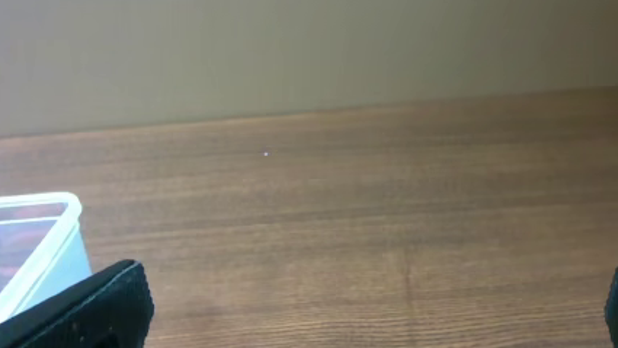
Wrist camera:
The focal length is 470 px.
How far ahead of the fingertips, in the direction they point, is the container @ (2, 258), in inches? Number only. 6.5
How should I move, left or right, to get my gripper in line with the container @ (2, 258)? left
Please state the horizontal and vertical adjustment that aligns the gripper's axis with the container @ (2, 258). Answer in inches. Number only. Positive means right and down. (-9.7, 5.6)
